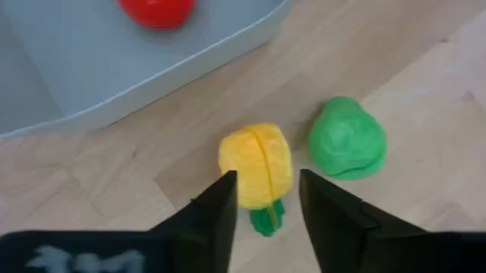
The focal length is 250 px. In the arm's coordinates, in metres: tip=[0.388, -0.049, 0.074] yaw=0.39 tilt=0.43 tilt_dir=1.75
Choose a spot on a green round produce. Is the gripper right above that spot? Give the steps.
Green round produce: at (348, 135)
Going straight down, the gripper lands at: (251, 171)
Offset right in the image ≈ 0.064 m
Offset up in the image ≈ 0.024 m
Image right, in the arm's axes = (cos(yaw), sin(yaw)) = (cos(0.39), sin(0.39)) = (0.925, 0.380)
Image up, in the arm's axes = (-sin(yaw), cos(yaw)) = (-0.380, 0.925)
Move = offset right × image right + offset up × image up = 0.064 × (0.925, 0.380) + 0.024 × (-0.380, 0.925) = (0.050, 0.047) m
Target = tip + move = (0.388, -0.049) + (0.050, 0.047) = (0.438, -0.002) m
Length of the move = √(0.050² + 0.047²) = 0.069 m
Lined up (within 0.02 m)? 0.069 ≥ 0.02, so no
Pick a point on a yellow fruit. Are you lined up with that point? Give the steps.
Yellow fruit: at (254, 148)
Going straight down, the gripper lands at: (251, 171)
Offset right in the image ≈ 0.002 m
Offset up in the image ≈ 0.015 m
Image right, in the arm's axes = (cos(yaw), sin(yaw)) = (cos(0.39), sin(0.39)) = (0.925, 0.380)
Image up, in the arm's axes = (-sin(yaw), cos(yaw)) = (-0.380, 0.925)
Move = offset right × image right + offset up × image up = 0.002 × (0.925, 0.380) + 0.015 × (-0.380, 0.925) = (-0.004, 0.015) m
Target = tip + move = (0.388, -0.049) + (-0.004, 0.015) = (0.384, -0.034) m
Length of the move = √((-0.004)² + 0.015²) = 0.016 m
Lined up (within 0.02 m)? 0.016 < 0.02, so yes
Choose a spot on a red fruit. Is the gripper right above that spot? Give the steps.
Red fruit: at (156, 14)
Going straight down, the gripper lands at: (251, 171)
Offset right in the image ≈ -0.064 m
Offset up in the image ≈ 0.104 m
Image right, in the arm's axes = (cos(yaw), sin(yaw)) = (cos(0.39), sin(0.39)) = (0.925, 0.380)
Image up, in the arm's axes = (-sin(yaw), cos(yaw)) = (-0.380, 0.925)
Move = offset right × image right + offset up × image up = -0.064 × (0.925, 0.380) + 0.104 × (-0.380, 0.925) = (-0.099, 0.072) m
Target = tip + move = (0.388, -0.049) + (-0.099, 0.072) = (0.289, 0.023) m
Length of the move = √((-0.099)² + 0.072²) = 0.122 m
Lined up (within 0.02 m)? 0.122 ≥ 0.02, so no
